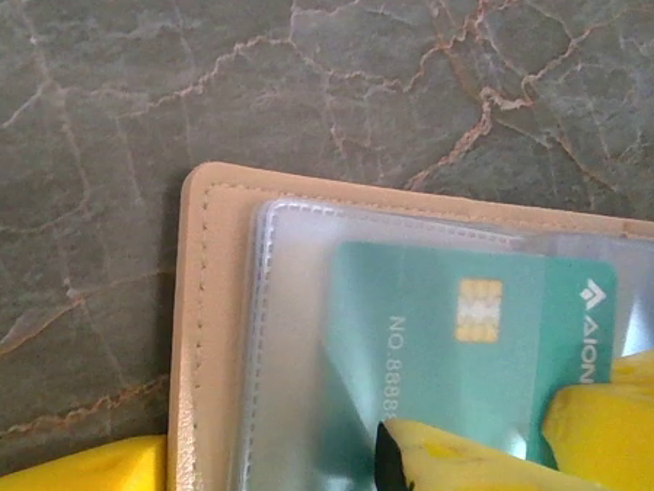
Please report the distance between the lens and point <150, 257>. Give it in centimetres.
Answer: 8.8 cm
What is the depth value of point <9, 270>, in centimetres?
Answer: 7.7 cm
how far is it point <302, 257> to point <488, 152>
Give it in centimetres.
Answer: 5.2 cm
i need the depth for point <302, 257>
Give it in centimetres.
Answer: 9.3 cm
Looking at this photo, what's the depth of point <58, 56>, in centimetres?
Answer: 8.0 cm
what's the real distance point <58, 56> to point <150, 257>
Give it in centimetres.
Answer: 3.3 cm
